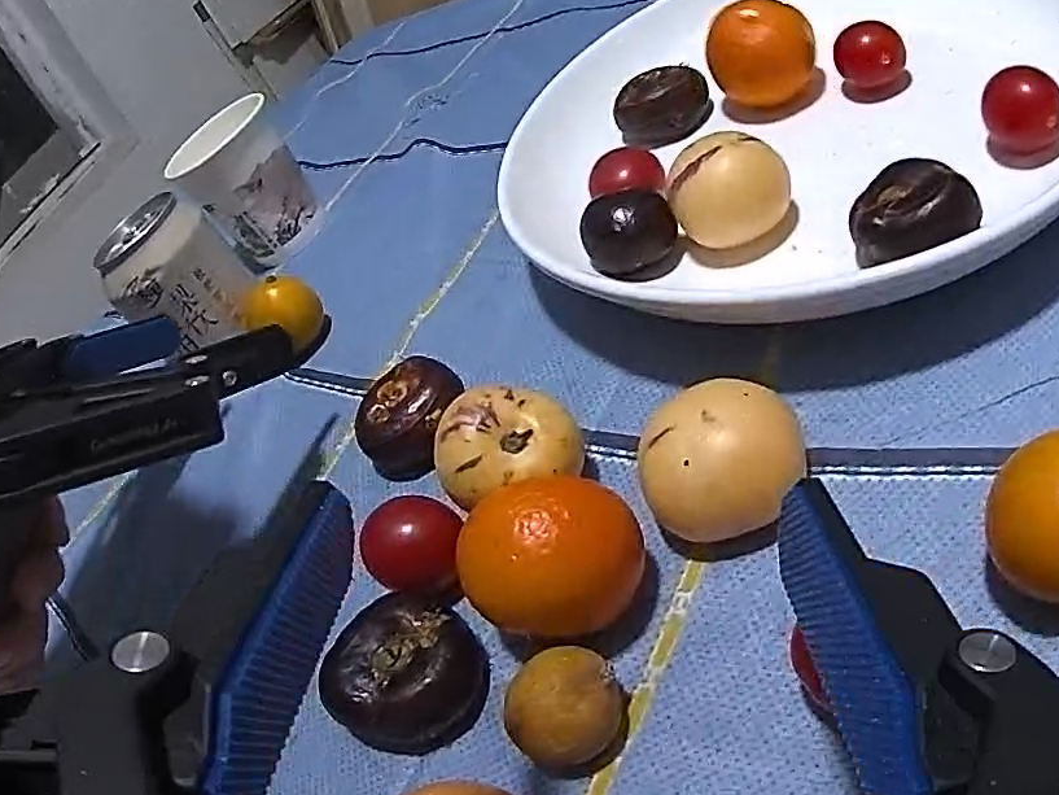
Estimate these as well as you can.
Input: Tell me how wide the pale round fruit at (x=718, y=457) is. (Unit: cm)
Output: 4 centimeters
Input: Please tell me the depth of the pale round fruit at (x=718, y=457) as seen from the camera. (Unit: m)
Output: 0.18 meters
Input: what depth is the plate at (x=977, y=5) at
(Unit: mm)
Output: 302 millimeters
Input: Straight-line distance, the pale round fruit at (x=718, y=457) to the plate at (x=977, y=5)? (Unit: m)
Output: 0.25 meters
